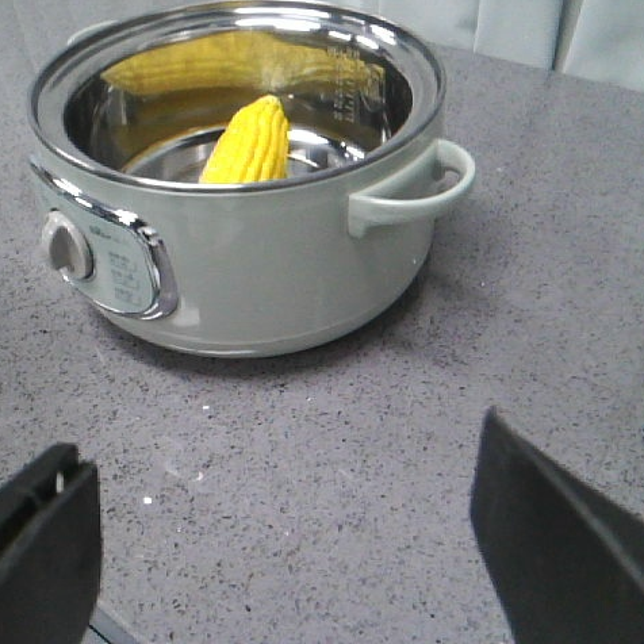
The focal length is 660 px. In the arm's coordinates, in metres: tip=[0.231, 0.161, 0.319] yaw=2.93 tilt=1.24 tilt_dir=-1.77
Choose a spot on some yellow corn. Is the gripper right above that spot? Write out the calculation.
Yellow corn: pixel (246, 140)
Spot straight below the gripper: below the image
Offset right in the image ≈ -0.024 m
Offset up in the image ≈ 0.320 m
Image right, in the arm's axes = (cos(yaw), sin(yaw)) = (cos(2.93), sin(2.93)) = (-0.978, 0.210)
Image up, in the arm's axes = (-sin(yaw), cos(yaw)) = (-0.210, -0.978)
Move = offset right × image right + offset up × image up = -0.024 × (-0.978, 0.210) + 0.320 × (-0.210, -0.978) = (-0.044, -0.318) m
New position = tip + move = (0.231, 0.161) + (-0.044, -0.318) = (0.187, -0.157) m
Length of the move = √((-0.044)² + (-0.318)²) = 0.321 m
Lined up (within 0.02 m)? 0.321 ≥ 0.02, so no
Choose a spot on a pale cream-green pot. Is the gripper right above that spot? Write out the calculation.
Pale cream-green pot: pixel (246, 264)
Spot straight below the gripper: below the image
Offset right in the image ≈ -0.021 m
Offset up in the image ≈ 0.198 m
Image right, in the arm's axes = (cos(yaw), sin(yaw)) = (cos(2.93), sin(2.93)) = (-0.978, 0.210)
Image up, in the arm's axes = (-sin(yaw), cos(yaw)) = (-0.210, -0.978)
Move = offset right × image right + offset up × image up = -0.021 × (-0.978, 0.210) + 0.198 × (-0.210, -0.978) = (-0.021, -0.198) m
New position = tip + move = (0.231, 0.161) + (-0.021, -0.198) = (0.210, -0.037) m
Length of the move = √((-0.021)² + (-0.198)²) = 0.199 m
Lined up (within 0.02 m)? 0.199 ≥ 0.02, so no
